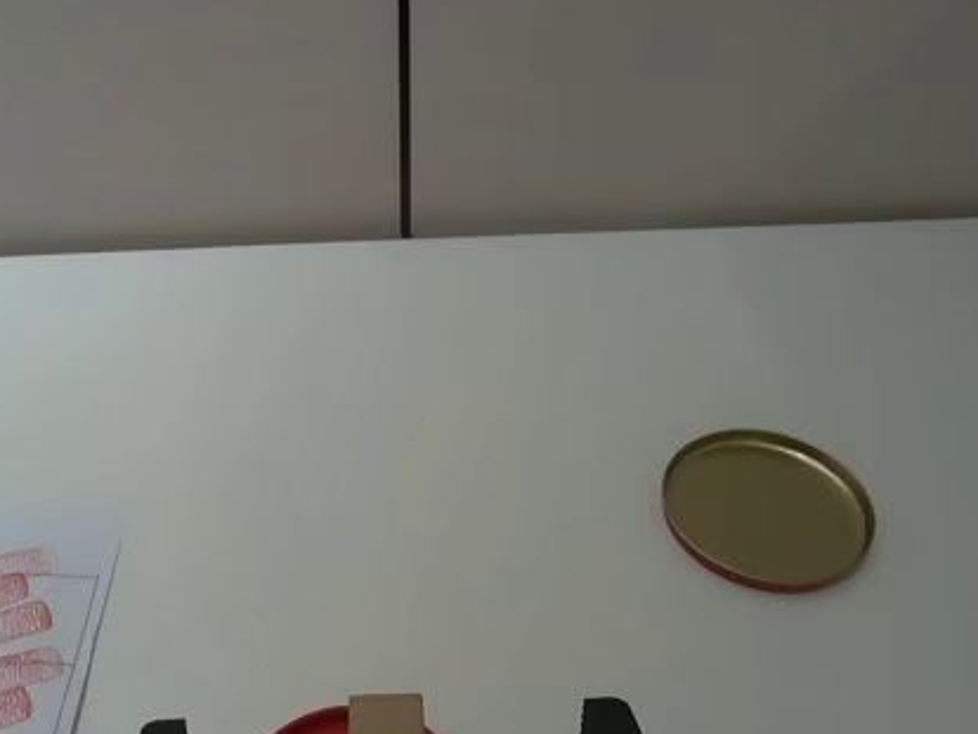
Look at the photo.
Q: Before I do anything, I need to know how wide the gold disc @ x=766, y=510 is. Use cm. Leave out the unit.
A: 8.4
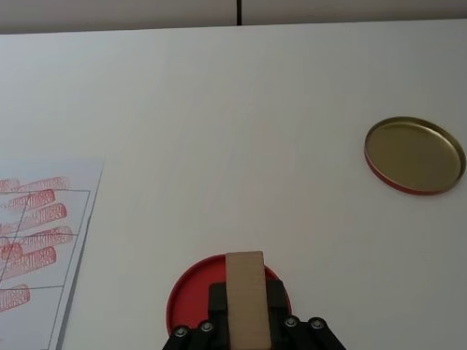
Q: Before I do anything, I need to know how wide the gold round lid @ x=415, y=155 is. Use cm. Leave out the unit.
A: 8.2
